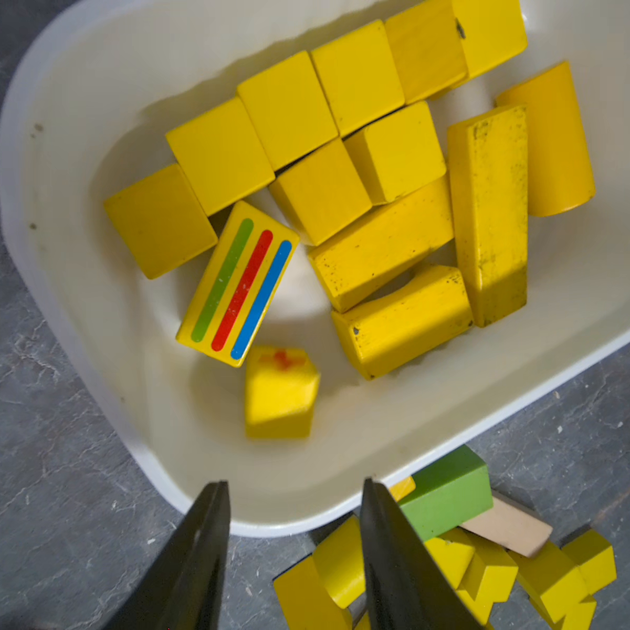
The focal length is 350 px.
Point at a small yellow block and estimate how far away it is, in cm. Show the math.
Pixel: (280, 395)
Endpoints: (244, 391), (316, 396)
Apparent size = sqrt((316 - 244)^2 + (396 - 391)^2) = 72 px
Actual size: about 3.1 cm
Distance = focal length * actual size / apparent size = 350 * 3.1 / 72 = 15.1 cm
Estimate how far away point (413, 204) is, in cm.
16.7
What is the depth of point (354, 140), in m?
0.144
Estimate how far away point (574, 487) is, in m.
0.245
